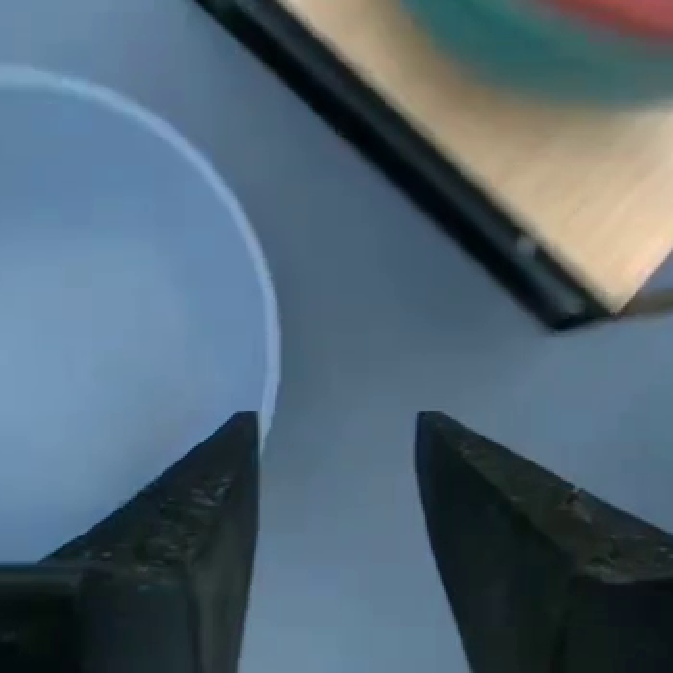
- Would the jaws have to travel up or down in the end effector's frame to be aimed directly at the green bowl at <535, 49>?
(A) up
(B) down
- (A) up
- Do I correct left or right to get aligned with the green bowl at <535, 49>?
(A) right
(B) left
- (A) right
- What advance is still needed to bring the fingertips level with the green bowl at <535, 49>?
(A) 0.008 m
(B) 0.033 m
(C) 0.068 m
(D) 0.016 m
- (C) 0.068 m
